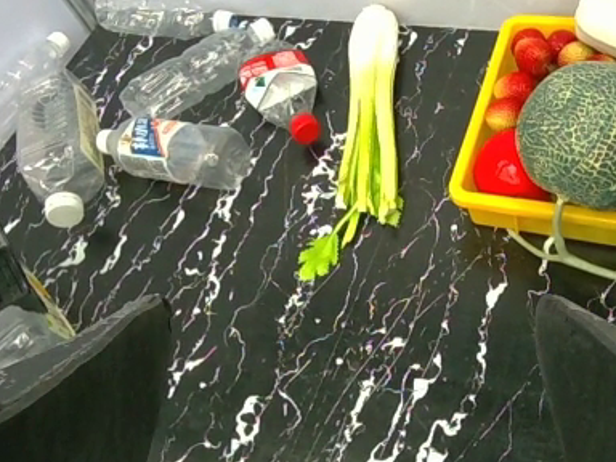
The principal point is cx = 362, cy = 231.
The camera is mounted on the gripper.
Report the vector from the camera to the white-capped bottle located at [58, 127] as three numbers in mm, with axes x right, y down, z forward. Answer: -365, -125, 751
